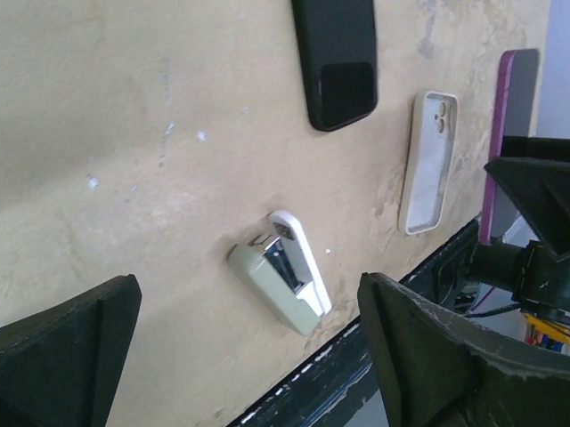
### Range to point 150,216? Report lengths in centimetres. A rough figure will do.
23 cm.

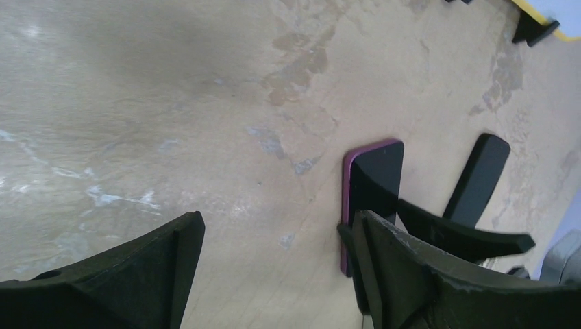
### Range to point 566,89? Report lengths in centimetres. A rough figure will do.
47 cm.

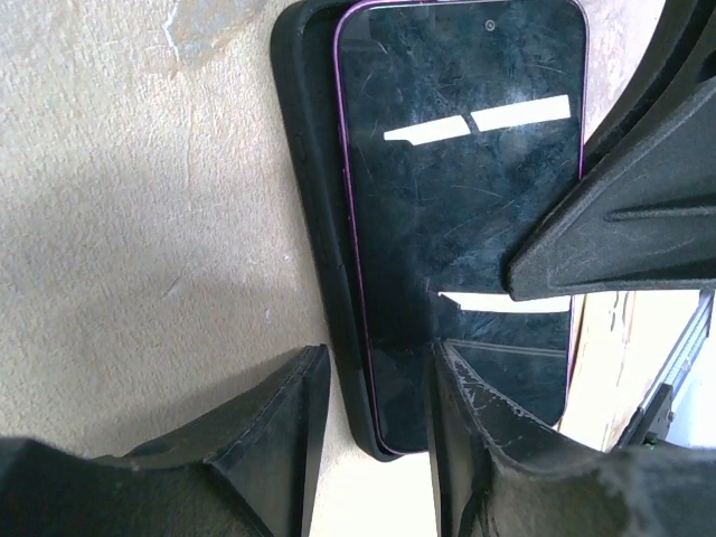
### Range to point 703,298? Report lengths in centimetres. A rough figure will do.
60 cm.

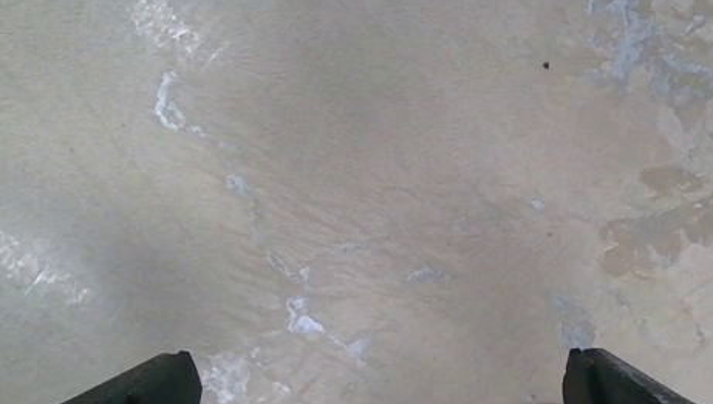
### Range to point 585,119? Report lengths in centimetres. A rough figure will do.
25 cm.

